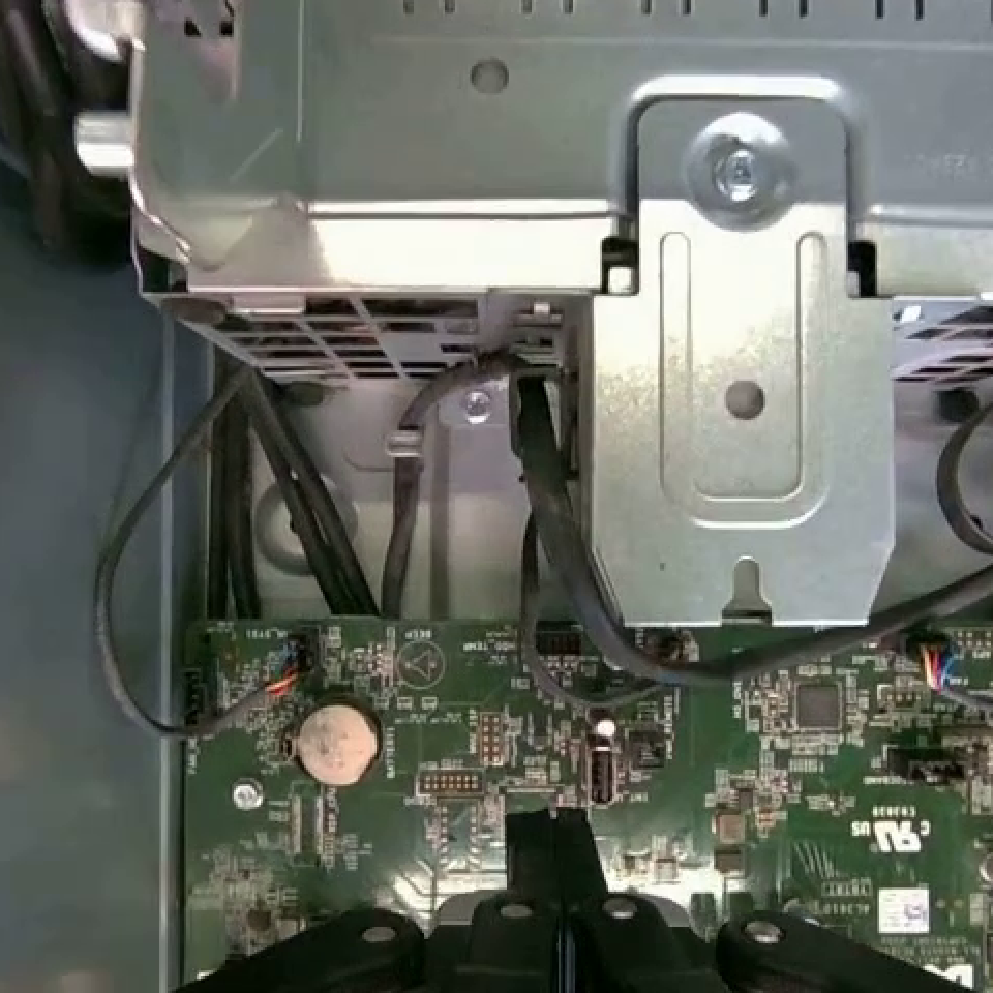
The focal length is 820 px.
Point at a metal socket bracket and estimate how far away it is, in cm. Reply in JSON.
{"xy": [739, 392], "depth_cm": 13.0}
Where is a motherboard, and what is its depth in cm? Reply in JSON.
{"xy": [826, 791], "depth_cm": 21.0}
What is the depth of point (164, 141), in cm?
7.7
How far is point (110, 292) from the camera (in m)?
0.17
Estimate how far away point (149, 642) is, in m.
0.19
